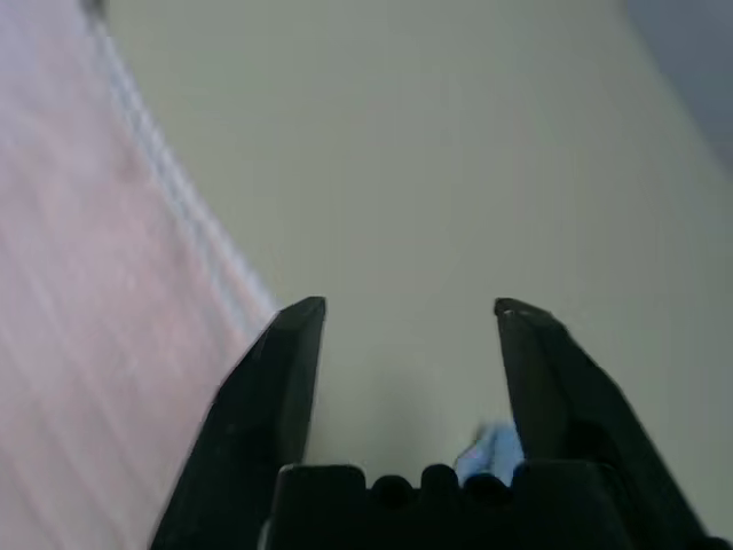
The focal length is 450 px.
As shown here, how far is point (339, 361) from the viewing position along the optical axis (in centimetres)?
20.6

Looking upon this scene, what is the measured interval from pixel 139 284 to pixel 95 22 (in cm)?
12.3

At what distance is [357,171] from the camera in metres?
0.257

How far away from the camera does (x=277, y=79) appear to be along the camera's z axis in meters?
0.248

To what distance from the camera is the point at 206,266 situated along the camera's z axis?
187mm

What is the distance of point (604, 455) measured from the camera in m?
0.074

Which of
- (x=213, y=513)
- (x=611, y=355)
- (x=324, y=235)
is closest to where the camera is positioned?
(x=213, y=513)

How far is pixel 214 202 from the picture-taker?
0.200 meters

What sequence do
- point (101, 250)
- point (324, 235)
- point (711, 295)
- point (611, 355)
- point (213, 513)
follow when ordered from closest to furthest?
point (213, 513), point (101, 250), point (324, 235), point (611, 355), point (711, 295)

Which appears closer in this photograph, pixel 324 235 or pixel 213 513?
pixel 213 513

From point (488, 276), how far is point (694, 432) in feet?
0.769

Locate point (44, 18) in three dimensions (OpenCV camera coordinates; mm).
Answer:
(-130, -105, 182)

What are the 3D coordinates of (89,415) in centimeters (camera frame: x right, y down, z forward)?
(-8.9, 4.6, 14.6)

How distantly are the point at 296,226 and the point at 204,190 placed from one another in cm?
4.5

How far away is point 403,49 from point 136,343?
0.907 feet

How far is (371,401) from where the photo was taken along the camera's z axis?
0.208 meters

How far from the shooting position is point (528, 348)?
0.101 metres

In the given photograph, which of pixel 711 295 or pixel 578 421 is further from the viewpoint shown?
pixel 711 295

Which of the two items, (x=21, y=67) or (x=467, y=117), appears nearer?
(x=21, y=67)

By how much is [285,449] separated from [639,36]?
28.78 inches

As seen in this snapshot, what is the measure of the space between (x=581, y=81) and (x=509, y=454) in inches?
17.89

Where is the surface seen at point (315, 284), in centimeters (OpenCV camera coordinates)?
(-2.2, 0.4, 21.3)

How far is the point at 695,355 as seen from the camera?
1.338ft
